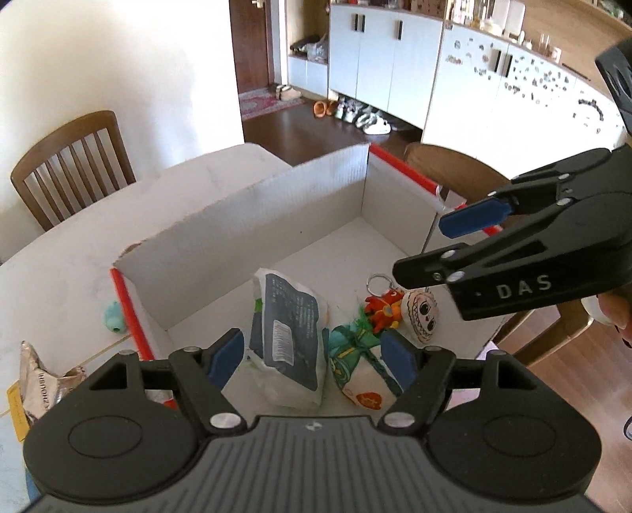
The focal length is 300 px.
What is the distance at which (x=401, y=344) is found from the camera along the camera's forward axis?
11.8cm

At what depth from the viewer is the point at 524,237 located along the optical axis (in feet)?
0.32

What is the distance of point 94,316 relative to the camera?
0.28m

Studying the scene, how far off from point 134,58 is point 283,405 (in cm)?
113.1

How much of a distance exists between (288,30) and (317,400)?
300.7 centimetres

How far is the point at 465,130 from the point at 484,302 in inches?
72.49

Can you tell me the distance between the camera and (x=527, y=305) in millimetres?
85

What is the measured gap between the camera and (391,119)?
6.550 feet

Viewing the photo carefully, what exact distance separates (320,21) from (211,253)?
3.02 m

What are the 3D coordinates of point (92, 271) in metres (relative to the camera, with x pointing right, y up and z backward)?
(-0.298, -0.011, -0.319)

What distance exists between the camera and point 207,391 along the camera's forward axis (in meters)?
0.07

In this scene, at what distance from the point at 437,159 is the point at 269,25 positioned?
273.6cm

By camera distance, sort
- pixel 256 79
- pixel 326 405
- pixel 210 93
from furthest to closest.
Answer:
pixel 256 79 → pixel 210 93 → pixel 326 405

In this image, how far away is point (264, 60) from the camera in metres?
2.42

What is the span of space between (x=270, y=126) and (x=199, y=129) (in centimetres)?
116.0

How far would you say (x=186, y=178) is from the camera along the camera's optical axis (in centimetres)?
43.8

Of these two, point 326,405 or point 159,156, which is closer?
point 326,405

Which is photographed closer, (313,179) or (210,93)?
(313,179)

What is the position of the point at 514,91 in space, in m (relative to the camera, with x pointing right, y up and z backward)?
(1.069, 0.911, -1.099)

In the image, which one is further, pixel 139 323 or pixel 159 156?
pixel 159 156

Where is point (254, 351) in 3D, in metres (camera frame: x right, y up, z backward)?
(-0.043, -0.064, -0.205)

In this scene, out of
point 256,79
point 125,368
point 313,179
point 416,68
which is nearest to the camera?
point 125,368

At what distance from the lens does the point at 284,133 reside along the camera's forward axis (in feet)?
6.71
